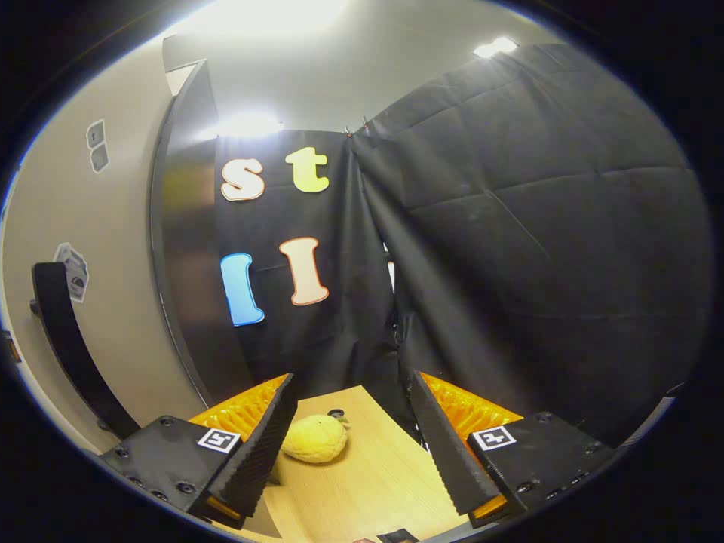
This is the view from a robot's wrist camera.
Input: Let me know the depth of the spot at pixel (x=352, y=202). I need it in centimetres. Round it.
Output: 109cm
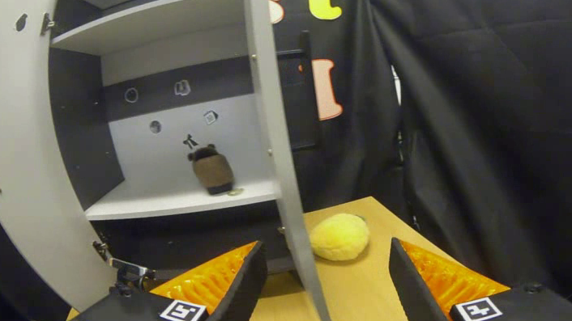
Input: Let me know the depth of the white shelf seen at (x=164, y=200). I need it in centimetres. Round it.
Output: 51cm
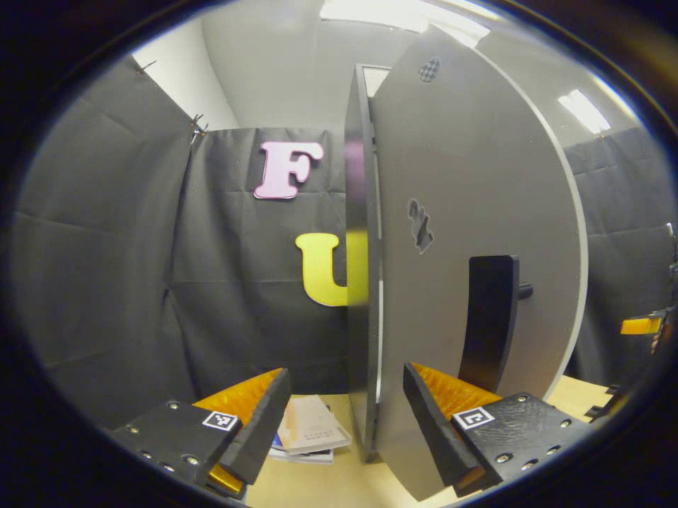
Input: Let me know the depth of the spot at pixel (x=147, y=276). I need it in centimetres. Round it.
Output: 63cm
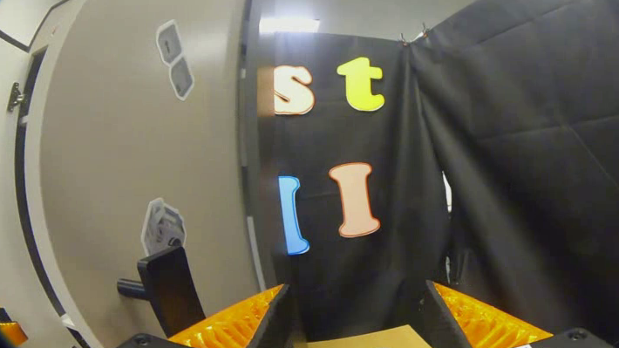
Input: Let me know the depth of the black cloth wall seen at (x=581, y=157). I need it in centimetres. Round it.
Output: 40cm
